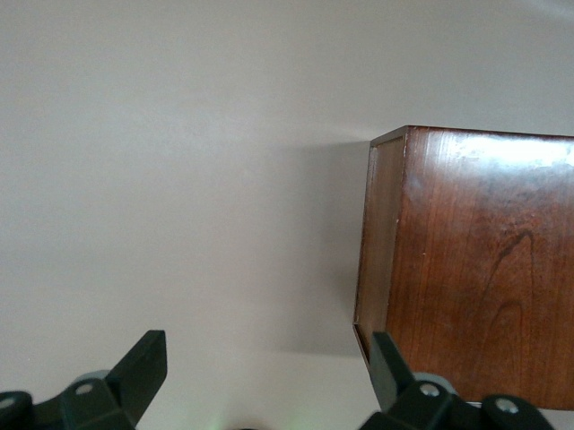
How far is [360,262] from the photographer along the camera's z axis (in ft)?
2.079

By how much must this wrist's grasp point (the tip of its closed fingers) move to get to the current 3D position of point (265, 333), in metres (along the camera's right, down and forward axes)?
(-0.037, 0.158, 0.502)

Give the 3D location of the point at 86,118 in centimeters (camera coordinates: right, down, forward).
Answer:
(-36.7, -18.1, 62.3)

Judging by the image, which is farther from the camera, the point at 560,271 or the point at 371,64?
the point at 371,64

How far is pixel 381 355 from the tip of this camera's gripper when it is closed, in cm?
5.8

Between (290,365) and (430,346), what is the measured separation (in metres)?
0.320

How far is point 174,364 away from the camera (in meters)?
0.680

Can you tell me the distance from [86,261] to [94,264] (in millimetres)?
17

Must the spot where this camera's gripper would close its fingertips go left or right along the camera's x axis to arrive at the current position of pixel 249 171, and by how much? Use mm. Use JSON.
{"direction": "left", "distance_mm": 62}

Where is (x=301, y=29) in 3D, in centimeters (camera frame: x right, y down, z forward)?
(2.0, -32.6, 59.2)

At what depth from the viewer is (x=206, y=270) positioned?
2.144ft

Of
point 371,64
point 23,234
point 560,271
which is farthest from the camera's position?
point 23,234

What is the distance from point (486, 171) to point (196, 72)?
0.487 metres

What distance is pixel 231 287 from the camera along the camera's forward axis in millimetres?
656

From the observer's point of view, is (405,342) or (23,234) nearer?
(405,342)

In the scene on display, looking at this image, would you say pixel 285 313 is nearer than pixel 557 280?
No

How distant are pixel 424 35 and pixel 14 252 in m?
0.848

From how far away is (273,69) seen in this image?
0.603m

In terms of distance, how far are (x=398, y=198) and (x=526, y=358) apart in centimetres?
26.3

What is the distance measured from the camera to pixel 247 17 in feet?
1.944

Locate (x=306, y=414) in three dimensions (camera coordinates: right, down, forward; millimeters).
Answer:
(33, 389, 686)

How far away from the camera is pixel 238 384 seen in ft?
2.239

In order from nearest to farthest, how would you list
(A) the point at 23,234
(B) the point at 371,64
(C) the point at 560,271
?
(C) the point at 560,271, (B) the point at 371,64, (A) the point at 23,234

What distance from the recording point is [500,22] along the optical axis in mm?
582

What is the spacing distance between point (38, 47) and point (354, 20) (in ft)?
1.825

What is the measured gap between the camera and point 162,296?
662mm

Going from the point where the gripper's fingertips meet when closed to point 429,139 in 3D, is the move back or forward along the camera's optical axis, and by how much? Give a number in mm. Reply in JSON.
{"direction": "forward", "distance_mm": 241}
